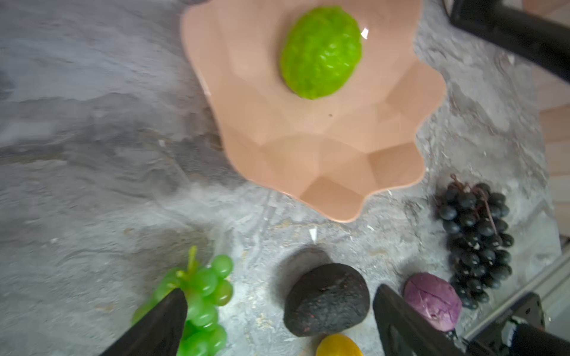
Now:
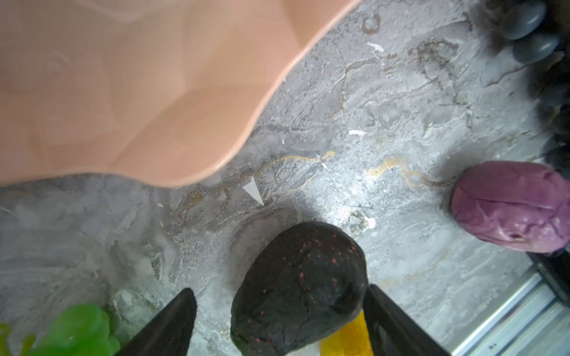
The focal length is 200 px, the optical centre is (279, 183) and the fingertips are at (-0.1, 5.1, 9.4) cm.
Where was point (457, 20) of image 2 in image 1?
[423, 197]
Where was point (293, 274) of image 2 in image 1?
[341, 284]
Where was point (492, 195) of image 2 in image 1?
[426, 288]
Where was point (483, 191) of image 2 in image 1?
[422, 285]
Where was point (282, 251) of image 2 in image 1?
[333, 272]
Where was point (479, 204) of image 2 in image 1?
[419, 292]
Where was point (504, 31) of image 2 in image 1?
[441, 213]
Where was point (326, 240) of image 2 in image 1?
[357, 275]
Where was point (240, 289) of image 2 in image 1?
[295, 288]
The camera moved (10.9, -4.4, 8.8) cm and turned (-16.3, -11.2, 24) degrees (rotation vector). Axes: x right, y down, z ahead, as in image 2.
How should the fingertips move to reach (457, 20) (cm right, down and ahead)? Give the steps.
Match in image 1: (423, 197)
Lens distortion: small, but non-square pixels can throw off triangulation
Depth ≈ 14.2 cm
Right of the camera ≈ 12.7 cm
Down from the camera ≈ -10.8 cm
Offset = (right, down, depth) − fingertips = (12.7, -10.8, 14.2) − (-0.1, 5.1, 9.4) = (12.8, -15.9, 4.8) cm
Is that point where the fingertips would close? no
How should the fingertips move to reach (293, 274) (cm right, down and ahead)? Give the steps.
Match in image 1: (341, 284)
Lens distortion: small
Without the rotation = (341, 284) rotated by (16.3, 11.2, -24) degrees = (405, 186)
Parallax in x = 405 − 293 = 112 px
Pixels from centre = 405 − 279 = 126 px
Depth = (focal length × move right − pixels from centre × move ahead) ÷ parallax = (200 × 10.9 − 126 × 8.8) ÷ 112 = (2180 − 1108.8) ÷ 112 = 1071.2 ÷ 112 = 9.6 cm
Right of the camera ≈ 0.7 cm
Down from the camera ≈ 4.1 cm
Offset = (right, down, depth) − fingertips = (0.7, 4.1, 9.6) − (-0.1, 5.1, 9.4) = (0.8, -1.0, 0.2) cm
Is that point where the fingertips would close? maybe
